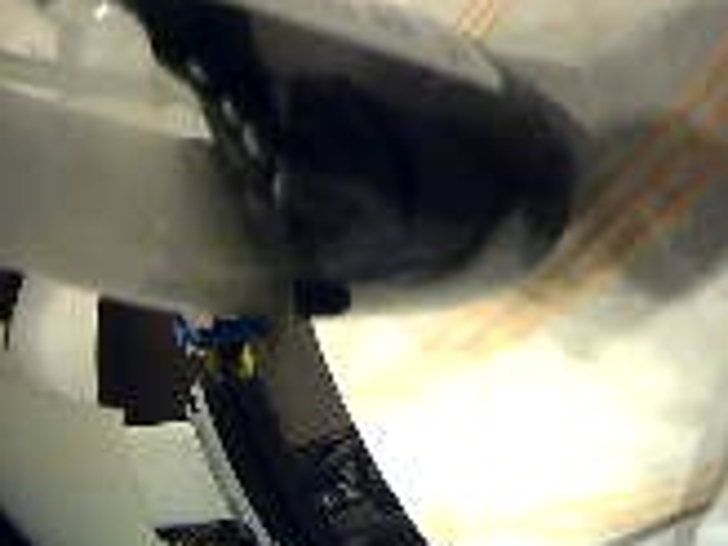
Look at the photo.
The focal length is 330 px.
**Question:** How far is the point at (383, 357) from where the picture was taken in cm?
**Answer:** 13.8

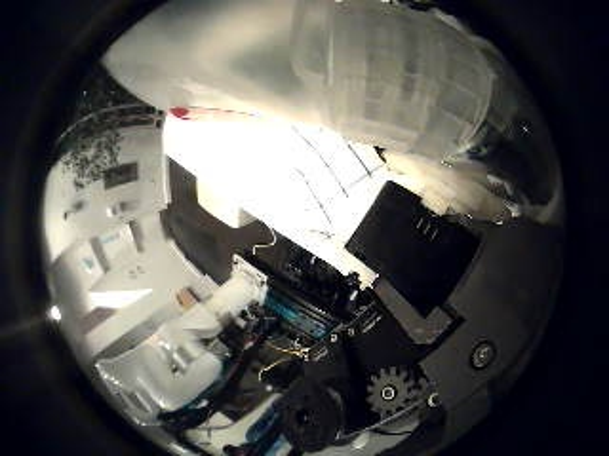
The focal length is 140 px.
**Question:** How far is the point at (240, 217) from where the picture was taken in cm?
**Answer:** 93.2

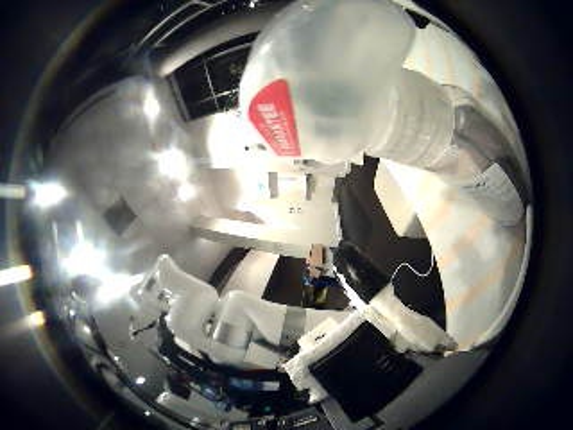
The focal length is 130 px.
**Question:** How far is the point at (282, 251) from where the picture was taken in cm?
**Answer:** 281.5

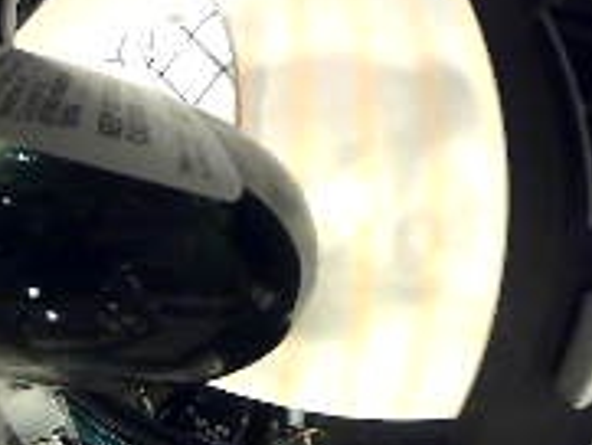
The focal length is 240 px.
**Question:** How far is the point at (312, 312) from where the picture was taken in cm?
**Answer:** 24.8

